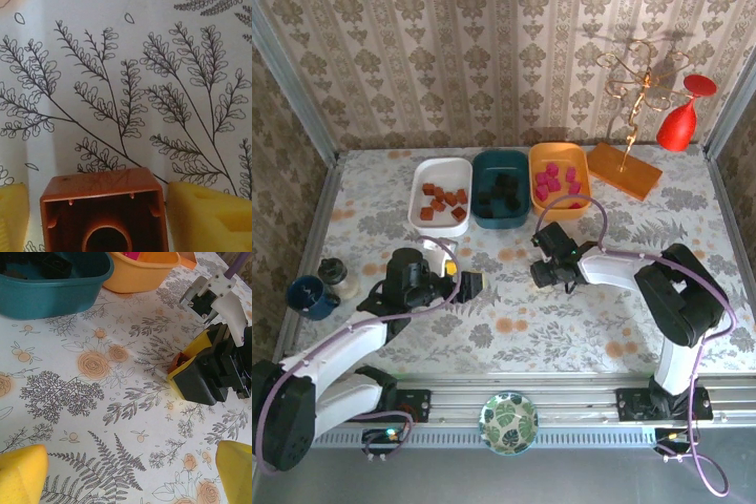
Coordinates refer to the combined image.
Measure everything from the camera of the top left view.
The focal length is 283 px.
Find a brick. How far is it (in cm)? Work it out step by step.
Position in the image: (100, 185)
Edge pixels: (42, 226), (164, 213)
Span in the image = √((164 - 42)² + (226 - 213)²) = 123 px
Actual span ≈ 3.2 cm
Depth = focal length · actual span / span in the image = 283 · 3.2 / 123 = 7.4 cm
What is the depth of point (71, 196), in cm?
7.2
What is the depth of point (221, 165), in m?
0.095
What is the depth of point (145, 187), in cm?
7.3
